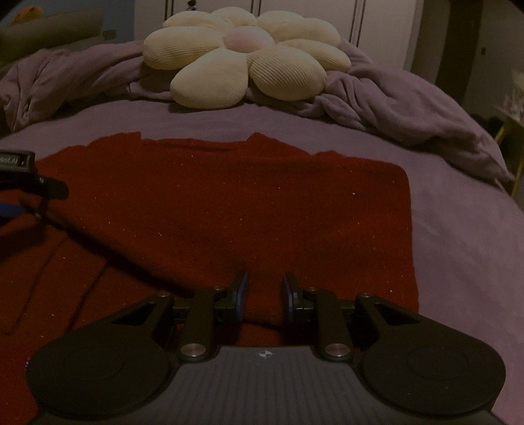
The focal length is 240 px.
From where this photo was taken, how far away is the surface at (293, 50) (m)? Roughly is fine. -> The distance from the camera to the surface at (293, 50) is 0.42 m.
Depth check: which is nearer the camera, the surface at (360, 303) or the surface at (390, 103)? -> Comparing the surface at (360, 303) and the surface at (390, 103), the smaller distance from the camera belongs to the surface at (360, 303).
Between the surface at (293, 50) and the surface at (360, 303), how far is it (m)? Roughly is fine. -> The distance from the surface at (360, 303) to the surface at (293, 50) is 0.52 m.
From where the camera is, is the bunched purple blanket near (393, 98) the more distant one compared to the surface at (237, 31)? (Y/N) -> N
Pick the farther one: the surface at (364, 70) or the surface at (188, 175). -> Looking at the surface at (364, 70) and the surface at (188, 175), the one further back is the surface at (364, 70).
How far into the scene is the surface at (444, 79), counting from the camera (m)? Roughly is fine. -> The surface at (444, 79) has a depth from the camera of 2.24 m.
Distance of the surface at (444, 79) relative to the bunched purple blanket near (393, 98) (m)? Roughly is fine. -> The bunched purple blanket near (393, 98) and the surface at (444, 79) are 3.37 m apart.
